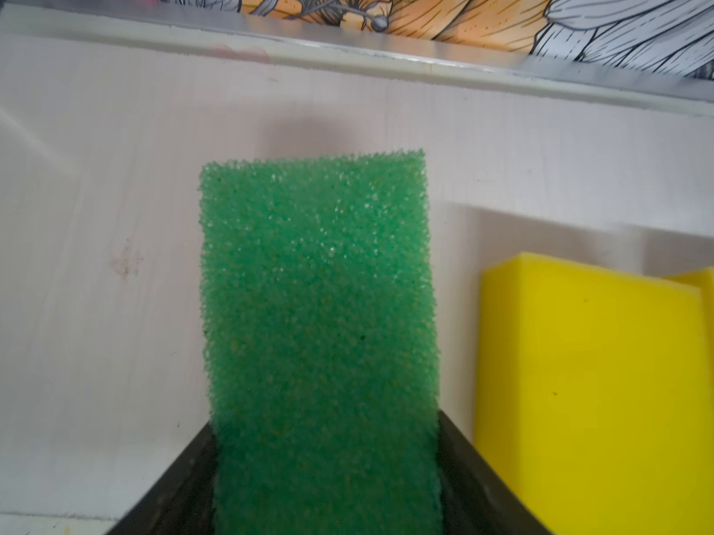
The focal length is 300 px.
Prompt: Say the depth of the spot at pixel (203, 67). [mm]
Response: 150

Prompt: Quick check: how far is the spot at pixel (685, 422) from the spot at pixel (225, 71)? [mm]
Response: 236

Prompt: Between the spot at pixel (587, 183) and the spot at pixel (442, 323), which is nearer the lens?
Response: spot at pixel (442, 323)

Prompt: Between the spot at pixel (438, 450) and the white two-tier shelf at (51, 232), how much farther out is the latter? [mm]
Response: 35

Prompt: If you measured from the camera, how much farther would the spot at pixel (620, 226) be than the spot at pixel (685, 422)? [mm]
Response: 50

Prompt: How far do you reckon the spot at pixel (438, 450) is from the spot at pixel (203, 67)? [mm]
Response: 191

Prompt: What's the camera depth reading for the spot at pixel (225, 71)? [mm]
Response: 152

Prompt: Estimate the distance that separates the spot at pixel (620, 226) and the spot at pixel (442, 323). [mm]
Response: 107

